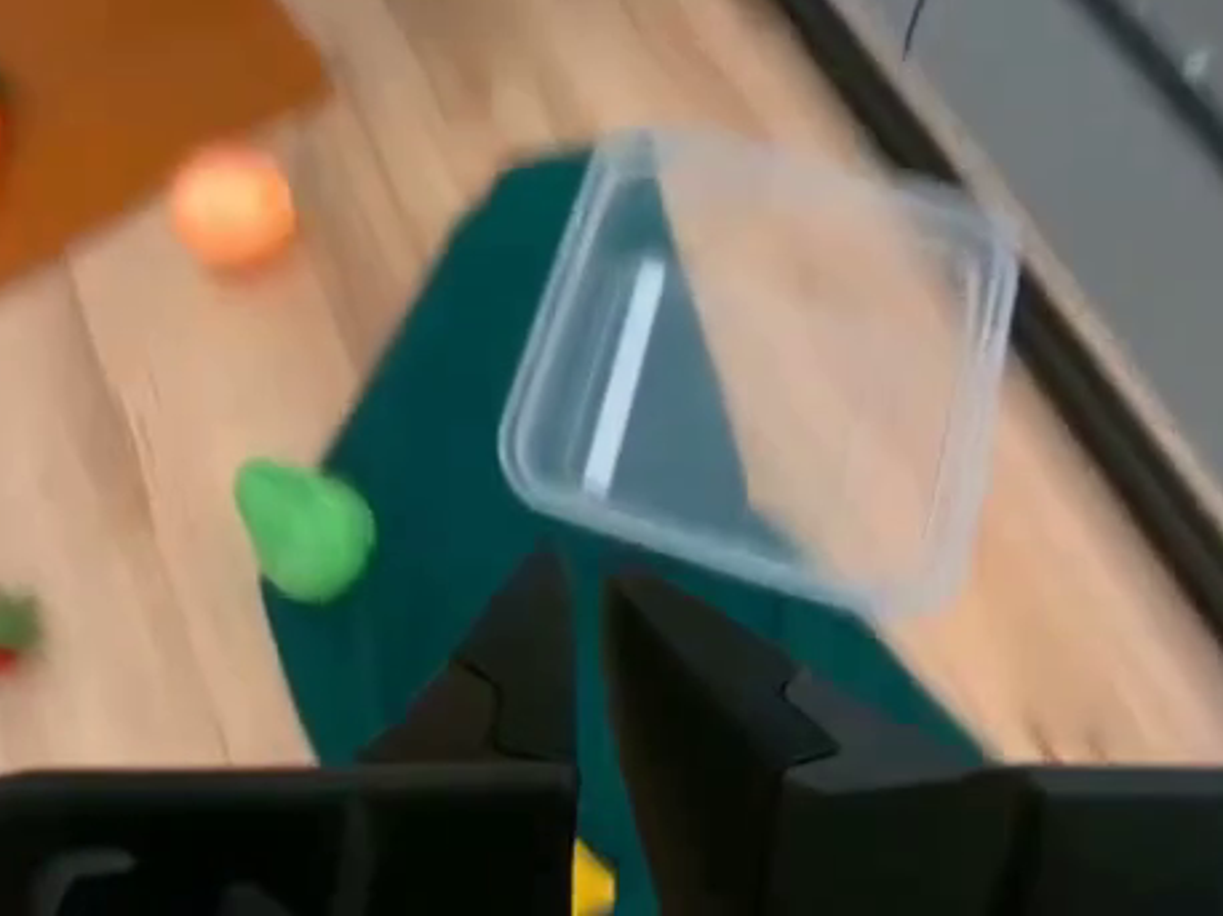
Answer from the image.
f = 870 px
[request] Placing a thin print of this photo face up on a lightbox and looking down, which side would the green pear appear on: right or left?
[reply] left
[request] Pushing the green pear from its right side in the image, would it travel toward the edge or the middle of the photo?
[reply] the edge
